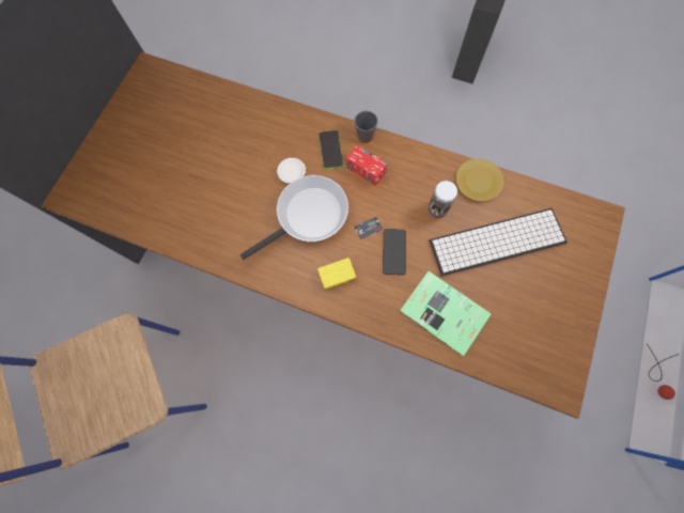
> Can you tell how far the cup at column 366, row 124 is from the camera? A rough figure will do.
~1.5 m
> Tell which is farther away: the jar at column 441, row 199 or the phone at column 330, row 150.
The phone
> From the camera, how far is the pan at column 308, row 211? A rough figure will do.
~1.4 m
> Give me the depth of the point at column 581, row 468. A rough figure will do.
~1.8 m
> What distance is the point at column 534, row 172 from the camera at? A rough figure will do.
~2.3 m
> Where along the depth axis is the point at column 223, row 362, counting from the camera? A rough figure will do.
~2.0 m
> The point at column 460, row 181 and the point at column 364, row 76: which of them is farther from the lens?
The point at column 364, row 76
